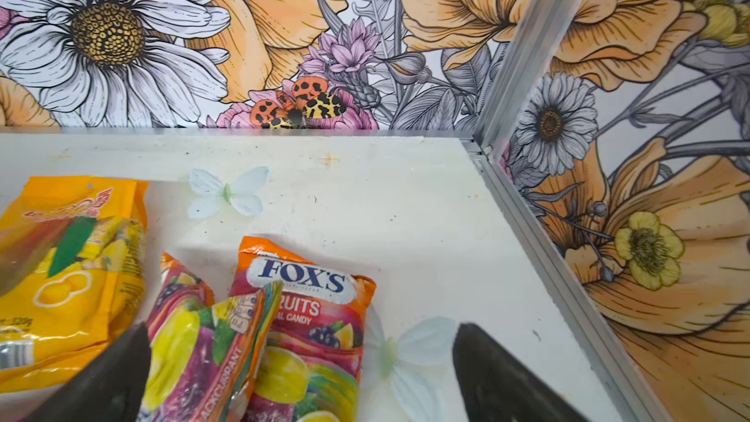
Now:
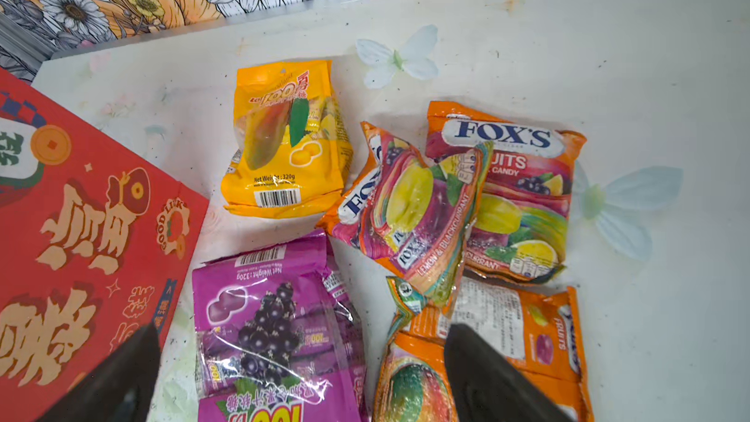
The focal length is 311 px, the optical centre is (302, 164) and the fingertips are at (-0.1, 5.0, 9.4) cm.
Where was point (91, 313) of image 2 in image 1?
out of view
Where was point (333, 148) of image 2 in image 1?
[110, 282]
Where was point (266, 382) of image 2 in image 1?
out of view
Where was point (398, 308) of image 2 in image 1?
out of view
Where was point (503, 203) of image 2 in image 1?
[292, 361]
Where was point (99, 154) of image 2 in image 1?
out of view
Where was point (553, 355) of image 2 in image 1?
out of view
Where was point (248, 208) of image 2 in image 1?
out of view
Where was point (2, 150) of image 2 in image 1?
out of view
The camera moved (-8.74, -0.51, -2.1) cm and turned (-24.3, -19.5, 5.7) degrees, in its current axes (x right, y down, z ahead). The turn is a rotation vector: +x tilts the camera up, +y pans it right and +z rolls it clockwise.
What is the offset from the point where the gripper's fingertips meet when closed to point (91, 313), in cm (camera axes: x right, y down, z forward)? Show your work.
Same point in image 1: out of view, so can't triangulate
Depth: about 25.4 cm
Right of the camera: about -17.2 cm
Down from the camera: about 11.3 cm
Offset = (right, down, depth) - fingertips = (-17.2, 11.3, 25.4) - (-0.1, 5.0, 9.4) = (-17.1, 6.3, 16.0) cm
Between the fingers? no
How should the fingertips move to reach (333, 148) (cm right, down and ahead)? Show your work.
Same point in image 1: (110, 282)
Lens distortion: small
With the camera's turn undone = (110, 282) rotated by (24.3, 19.5, -5.7) degrees = (247, 149)
Shift in x = 247 - 333 = -86 px
Pixels from centre = 247 - 302 = -55 px
Depth = (focal length * move right - pixels from centre * move ahead) / shift = (311 * (-8.74) - (-55) * (-2.1)) / (-86) = (-2718.14 - 115.5) / (-86) = -2833.64 / (-86) = 32.9 cm
Right of the camera = (x - centre x) * depth / focal length = (333 - 302) * 32.9 / 311 = 3.3 cm
Down from the camera = (y - centre y) * depth / focal length = (148 - 164) * 32.9 / 311 = -1.7 cm
Offset = (right, down, depth) - fingertips = (3.3, -1.7, 32.9) - (-0.1, 5.0, 9.4) = (3.4, -6.7, 23.5) cm
Between the fingers? no
